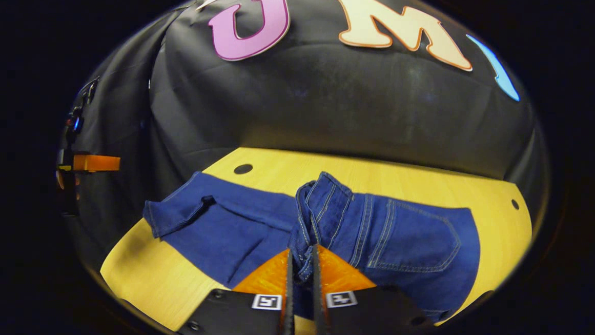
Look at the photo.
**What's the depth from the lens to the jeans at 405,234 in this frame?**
159 millimeters

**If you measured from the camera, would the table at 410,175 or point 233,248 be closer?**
point 233,248

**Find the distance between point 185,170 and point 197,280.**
670 millimeters

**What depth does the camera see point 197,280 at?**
141 millimeters

